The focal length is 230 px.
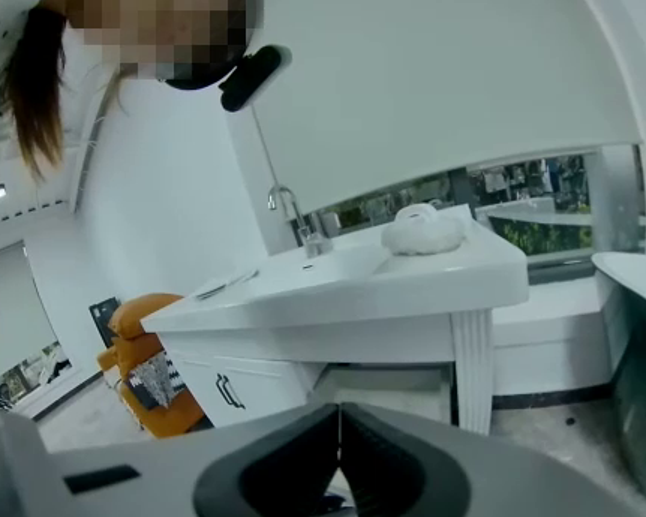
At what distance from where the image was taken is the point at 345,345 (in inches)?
12.73

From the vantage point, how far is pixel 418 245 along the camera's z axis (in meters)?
0.387

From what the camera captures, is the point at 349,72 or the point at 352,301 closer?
the point at 352,301

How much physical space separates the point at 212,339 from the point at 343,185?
73.9 centimetres

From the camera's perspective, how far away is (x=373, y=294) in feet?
0.784

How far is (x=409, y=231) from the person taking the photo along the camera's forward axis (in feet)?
1.337

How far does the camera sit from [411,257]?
16.20 inches

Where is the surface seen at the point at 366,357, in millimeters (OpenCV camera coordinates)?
(64, 147, 312)

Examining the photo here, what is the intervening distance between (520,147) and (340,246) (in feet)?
2.390

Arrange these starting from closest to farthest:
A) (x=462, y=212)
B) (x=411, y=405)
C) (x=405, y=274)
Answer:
(x=405, y=274), (x=411, y=405), (x=462, y=212)

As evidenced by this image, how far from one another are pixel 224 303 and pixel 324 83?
36.96 inches

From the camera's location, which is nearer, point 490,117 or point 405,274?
point 405,274

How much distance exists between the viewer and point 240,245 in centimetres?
103.0

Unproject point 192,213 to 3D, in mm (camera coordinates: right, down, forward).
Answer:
(-696, -249, 1142)

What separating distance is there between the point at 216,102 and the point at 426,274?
1151mm

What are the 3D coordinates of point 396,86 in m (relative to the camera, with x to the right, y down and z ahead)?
(0.256, -0.648, 0.721)

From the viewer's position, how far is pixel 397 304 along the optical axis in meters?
0.229

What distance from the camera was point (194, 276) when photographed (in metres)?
1.296

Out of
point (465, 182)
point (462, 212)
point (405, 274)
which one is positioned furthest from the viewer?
point (465, 182)

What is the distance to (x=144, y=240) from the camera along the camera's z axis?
1.532 m

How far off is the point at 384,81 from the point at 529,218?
116.9 centimetres

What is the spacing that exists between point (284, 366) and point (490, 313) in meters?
0.366

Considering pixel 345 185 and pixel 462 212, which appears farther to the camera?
pixel 345 185
